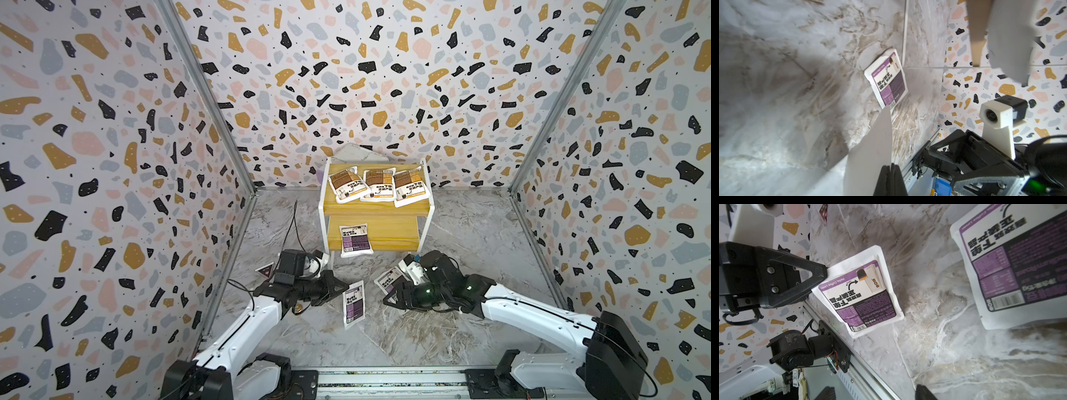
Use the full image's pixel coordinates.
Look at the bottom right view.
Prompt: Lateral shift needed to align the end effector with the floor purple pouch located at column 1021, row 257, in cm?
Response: 12.5 centimeters to the right, roughly.

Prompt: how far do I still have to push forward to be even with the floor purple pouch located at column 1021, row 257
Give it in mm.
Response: Approximately 65 millimeters.

